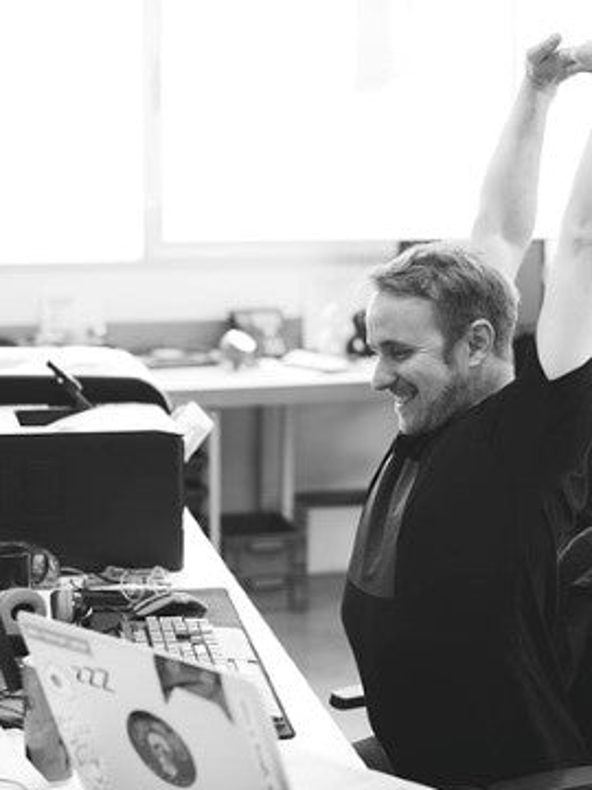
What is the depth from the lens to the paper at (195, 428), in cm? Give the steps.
Opposite edges: (178, 406), (192, 457)
True span across the line of sight ≈ 10.4 cm
Apparent span = √((192 − 178)² + (457 − 406)²) = 53 px
Focal length ≈ 1510 px
Depth = focal length × true span / apparent span = 1510 × 10.4 / 53 = 296.3 cm
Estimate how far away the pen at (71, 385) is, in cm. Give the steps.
Opposite edges: (51, 360), (84, 410)
True span across the line of sight ≈ 12.3 cm
Apparent span = √((84 − 51)² + (410 − 360)²) = 60 px
Depth = focal length × true span / apparent span = 1510 × 12.3 / 60 = 309.6 cm
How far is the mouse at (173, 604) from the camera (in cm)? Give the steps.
Opposite edges: (131, 608), (207, 608)
True span across the line of sight ≈ 12.3 cm
Apparent span = 207 − 131 = 76 px
Depth = focal length × true span / apparent span = 1510 × 12.3 / 76 = 244.4 cm
